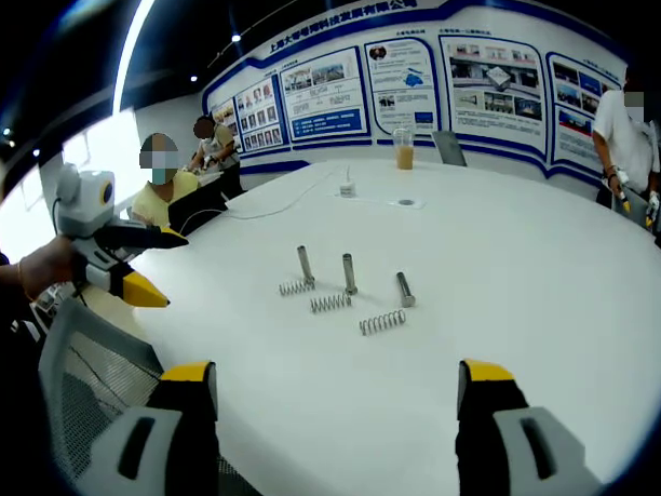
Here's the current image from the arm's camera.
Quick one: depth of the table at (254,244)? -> Estimated at 47.4 cm.
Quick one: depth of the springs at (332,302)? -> Estimated at 28.7 cm.
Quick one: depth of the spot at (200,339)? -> Estimated at 25.8 cm.
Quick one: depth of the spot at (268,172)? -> Estimated at 348.2 cm.
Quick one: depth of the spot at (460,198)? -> Estimated at 54.6 cm.
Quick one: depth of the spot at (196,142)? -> Estimated at 382.1 cm.
